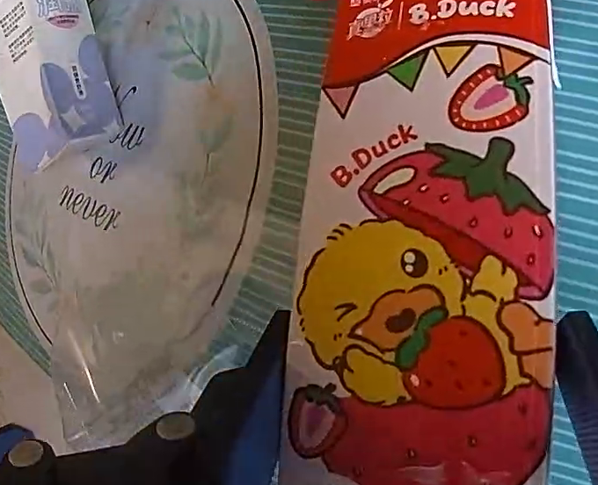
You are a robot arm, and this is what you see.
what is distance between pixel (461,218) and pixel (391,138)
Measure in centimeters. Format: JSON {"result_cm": 2.2}
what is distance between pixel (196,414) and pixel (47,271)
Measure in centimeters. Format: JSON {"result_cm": 21.3}
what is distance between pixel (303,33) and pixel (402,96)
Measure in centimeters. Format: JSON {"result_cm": 9.5}
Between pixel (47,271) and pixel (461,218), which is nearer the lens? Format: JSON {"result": "pixel (461,218)"}
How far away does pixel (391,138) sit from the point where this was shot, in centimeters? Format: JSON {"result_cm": 10.4}
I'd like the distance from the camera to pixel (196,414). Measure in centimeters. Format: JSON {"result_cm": 8.8}
